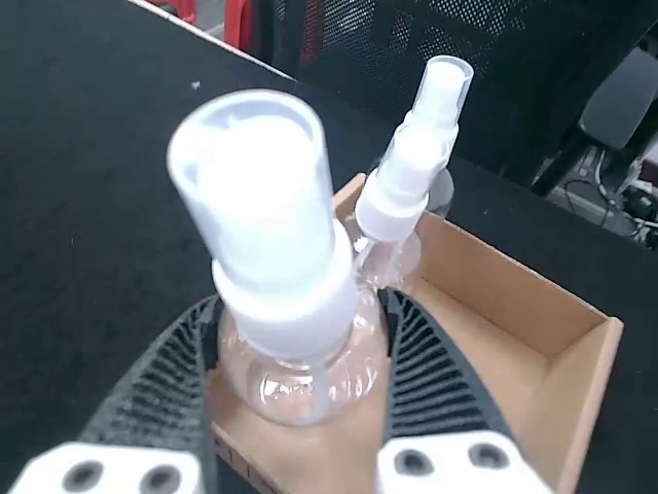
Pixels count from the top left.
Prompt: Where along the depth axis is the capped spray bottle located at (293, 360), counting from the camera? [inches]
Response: Looks like 4.1 inches.

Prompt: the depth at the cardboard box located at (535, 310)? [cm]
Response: Roughly 24.3 centimeters.

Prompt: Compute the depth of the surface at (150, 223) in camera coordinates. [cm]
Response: Roughly 29.4 centimeters.

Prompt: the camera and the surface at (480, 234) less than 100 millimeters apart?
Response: no

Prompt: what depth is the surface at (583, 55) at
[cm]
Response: Close to 45.3 centimeters.

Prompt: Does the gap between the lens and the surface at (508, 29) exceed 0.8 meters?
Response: no

